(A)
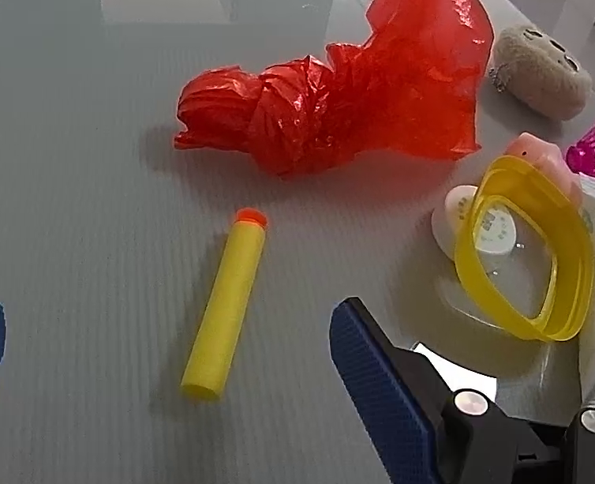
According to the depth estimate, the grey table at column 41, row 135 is 18.9 cm from the camera.
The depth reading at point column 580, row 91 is 26.0 cm.
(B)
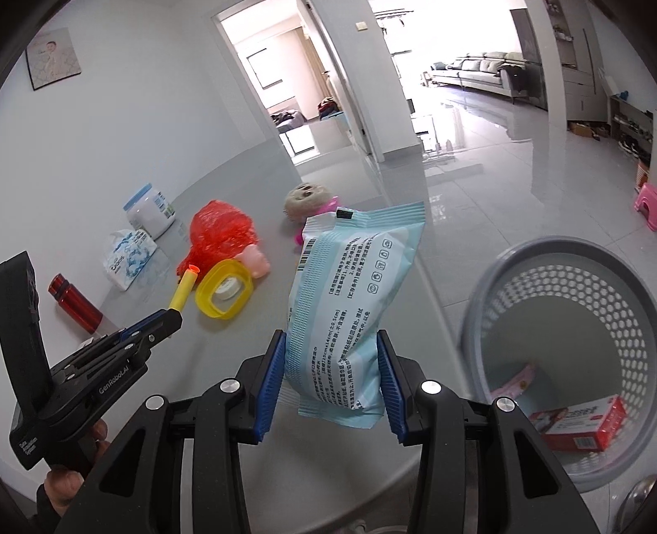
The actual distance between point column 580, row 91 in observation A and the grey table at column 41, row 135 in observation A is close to 31.0 cm.
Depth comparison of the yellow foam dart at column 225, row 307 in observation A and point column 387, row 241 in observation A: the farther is point column 387, row 241 in observation A.
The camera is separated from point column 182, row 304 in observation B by 19.3 cm.
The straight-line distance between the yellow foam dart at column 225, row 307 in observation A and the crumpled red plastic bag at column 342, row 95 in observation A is 9.4 cm.
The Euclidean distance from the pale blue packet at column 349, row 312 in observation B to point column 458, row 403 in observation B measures 5.3 cm.
